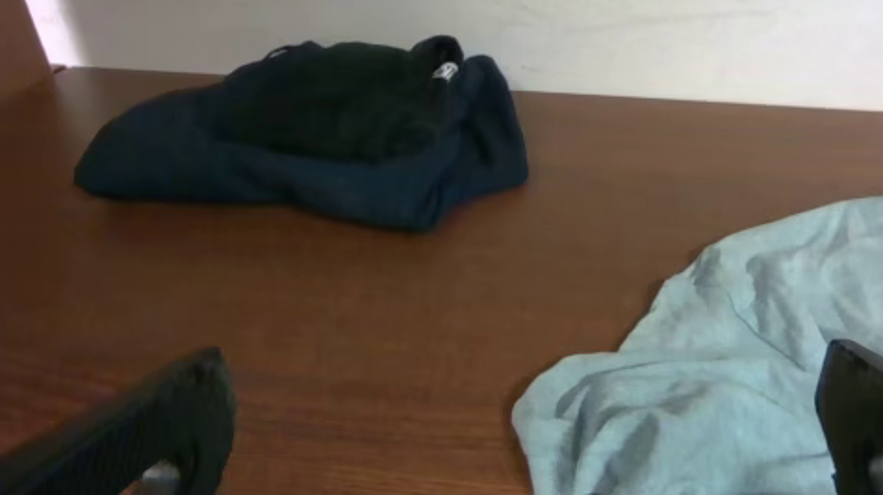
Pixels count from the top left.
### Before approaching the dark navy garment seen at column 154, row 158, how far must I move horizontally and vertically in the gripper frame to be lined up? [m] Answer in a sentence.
Move 0.258 m to the left and 0.106 m down.

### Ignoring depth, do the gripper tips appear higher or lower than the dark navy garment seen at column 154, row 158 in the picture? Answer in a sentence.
The gripper tips are lower in the picture.

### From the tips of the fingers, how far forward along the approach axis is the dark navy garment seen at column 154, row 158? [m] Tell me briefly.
0.299 m more.

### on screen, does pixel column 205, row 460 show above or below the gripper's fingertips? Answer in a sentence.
In the picture, pixel column 205, row 460 is below the gripper's fingertips.

